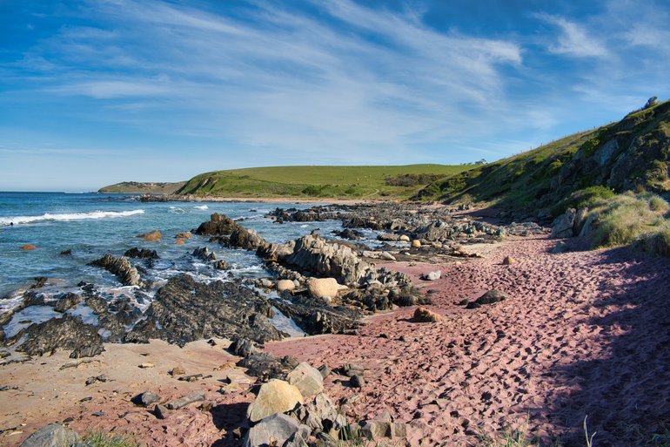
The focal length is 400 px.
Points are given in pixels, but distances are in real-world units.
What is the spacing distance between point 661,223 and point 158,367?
62.6ft

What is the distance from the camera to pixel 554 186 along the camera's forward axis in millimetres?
43469

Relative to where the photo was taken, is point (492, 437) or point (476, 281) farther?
point (476, 281)

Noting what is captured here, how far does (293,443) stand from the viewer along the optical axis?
5.16 m

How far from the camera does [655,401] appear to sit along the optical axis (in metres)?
5.78

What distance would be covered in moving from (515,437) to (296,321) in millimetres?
8412

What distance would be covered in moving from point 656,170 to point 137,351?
123ft

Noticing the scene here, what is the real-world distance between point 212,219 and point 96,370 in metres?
27.5

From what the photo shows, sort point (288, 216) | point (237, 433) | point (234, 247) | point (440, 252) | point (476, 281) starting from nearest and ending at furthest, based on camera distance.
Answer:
1. point (237, 433)
2. point (476, 281)
3. point (440, 252)
4. point (234, 247)
5. point (288, 216)

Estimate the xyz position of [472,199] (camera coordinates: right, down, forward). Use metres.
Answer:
(21.54, -3.69, 62.31)

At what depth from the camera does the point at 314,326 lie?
12312 millimetres

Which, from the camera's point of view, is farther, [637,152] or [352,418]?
[637,152]

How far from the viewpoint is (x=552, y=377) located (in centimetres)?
723

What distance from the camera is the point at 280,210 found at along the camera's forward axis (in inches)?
2386

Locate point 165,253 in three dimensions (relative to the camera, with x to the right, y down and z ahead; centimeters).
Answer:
(-1065, 192, 2495)

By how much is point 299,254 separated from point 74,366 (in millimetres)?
12380

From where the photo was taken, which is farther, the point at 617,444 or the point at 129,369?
the point at 129,369

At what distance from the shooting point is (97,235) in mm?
32281

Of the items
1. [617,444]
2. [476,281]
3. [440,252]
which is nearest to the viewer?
[617,444]

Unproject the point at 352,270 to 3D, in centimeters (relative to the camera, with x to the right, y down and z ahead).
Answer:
(78, 206, 1741)

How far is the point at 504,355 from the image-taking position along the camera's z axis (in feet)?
27.4

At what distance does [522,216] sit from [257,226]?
27610 millimetres

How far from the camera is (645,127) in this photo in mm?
38000
